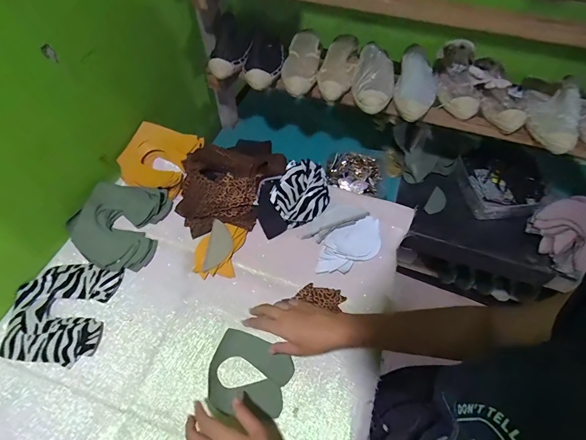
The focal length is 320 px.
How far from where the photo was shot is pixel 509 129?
616mm

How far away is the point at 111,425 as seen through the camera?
1.494 ft

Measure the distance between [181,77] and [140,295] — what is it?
55.6 centimetres

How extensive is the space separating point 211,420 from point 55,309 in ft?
1.104

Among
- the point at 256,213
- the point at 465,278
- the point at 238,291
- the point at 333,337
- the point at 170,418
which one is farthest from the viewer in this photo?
the point at 465,278

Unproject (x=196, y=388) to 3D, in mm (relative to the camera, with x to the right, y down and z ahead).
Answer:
(-147, 257, 483)

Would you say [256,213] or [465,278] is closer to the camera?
[256,213]

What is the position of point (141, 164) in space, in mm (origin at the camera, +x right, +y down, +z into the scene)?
(-323, -118, 675)

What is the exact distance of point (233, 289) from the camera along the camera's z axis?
22.29 inches

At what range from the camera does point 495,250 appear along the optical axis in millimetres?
746

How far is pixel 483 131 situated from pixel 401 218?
240mm

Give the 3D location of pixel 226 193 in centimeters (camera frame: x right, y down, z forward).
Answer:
(-13.0, -5.3, 62.1)

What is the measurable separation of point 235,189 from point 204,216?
8.2 centimetres

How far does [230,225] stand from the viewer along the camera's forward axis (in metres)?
0.618

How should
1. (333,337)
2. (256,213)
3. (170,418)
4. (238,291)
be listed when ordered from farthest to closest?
(256,213) → (238,291) → (170,418) → (333,337)

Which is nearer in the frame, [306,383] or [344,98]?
[306,383]

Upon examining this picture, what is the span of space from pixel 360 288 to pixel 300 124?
57.2 centimetres

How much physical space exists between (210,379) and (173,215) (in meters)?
0.321

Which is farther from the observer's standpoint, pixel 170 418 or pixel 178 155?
pixel 178 155

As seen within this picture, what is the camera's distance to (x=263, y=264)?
0.596m

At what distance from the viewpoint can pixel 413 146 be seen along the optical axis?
80.3 cm

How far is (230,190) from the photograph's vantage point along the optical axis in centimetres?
62.3

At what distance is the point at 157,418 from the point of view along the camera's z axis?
46.3cm
